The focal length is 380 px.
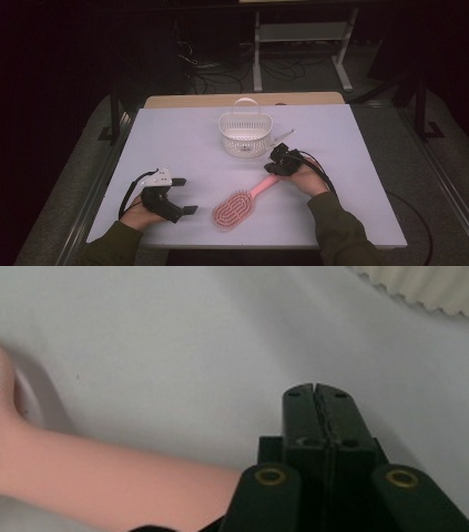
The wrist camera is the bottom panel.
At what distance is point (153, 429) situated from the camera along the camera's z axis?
0.443ft

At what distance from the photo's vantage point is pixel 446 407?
0.409ft

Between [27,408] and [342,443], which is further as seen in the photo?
[27,408]

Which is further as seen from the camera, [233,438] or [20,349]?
[20,349]

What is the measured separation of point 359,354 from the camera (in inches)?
5.24

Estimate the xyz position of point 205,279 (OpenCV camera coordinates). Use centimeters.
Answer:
(-1.1, -4.7, 15.0)

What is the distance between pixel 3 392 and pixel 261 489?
105 mm

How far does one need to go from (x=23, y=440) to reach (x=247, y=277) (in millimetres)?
94

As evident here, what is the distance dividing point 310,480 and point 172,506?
33 millimetres

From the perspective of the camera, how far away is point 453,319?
0.134m

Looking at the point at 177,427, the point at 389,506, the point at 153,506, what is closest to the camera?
the point at 389,506

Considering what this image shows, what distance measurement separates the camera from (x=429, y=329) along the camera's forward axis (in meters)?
0.133

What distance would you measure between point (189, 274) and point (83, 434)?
0.072 metres

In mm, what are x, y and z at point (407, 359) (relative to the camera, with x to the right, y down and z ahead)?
(62, -14, 131)

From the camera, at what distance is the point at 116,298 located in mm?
152

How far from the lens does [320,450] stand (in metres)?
0.073

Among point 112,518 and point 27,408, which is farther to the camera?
point 27,408

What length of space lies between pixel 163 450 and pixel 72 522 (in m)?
0.036

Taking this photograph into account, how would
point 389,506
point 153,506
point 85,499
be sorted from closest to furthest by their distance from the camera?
point 389,506 < point 153,506 < point 85,499

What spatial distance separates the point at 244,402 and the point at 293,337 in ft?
0.099

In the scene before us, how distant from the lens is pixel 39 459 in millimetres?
117

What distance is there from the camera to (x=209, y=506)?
8.7 centimetres

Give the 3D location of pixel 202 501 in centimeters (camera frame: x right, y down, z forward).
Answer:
(-0.7, 2.3, 8.8)
